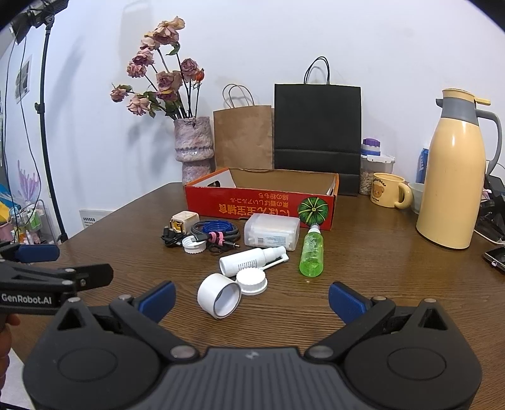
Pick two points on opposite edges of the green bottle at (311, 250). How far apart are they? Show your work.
Real span: about 3.0 cm
Edges: (302, 250), (323, 250)
Span in pixels = 323 - 302 = 21 px
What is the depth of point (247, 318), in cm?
24.6
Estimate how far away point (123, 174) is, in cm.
97.6
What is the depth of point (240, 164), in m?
0.748
